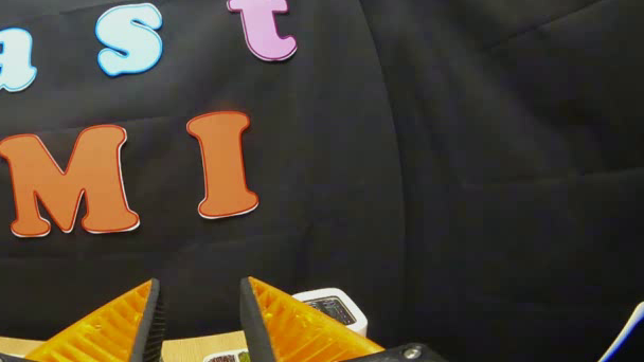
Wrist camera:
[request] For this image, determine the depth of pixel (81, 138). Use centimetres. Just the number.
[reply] 65.0
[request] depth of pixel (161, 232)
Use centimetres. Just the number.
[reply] 77.4
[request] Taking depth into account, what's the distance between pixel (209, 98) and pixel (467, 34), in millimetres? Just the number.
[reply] 751
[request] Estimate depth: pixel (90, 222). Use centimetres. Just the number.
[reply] 67.9
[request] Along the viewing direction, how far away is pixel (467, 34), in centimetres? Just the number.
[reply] 80.9
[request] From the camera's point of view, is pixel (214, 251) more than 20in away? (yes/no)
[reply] Yes
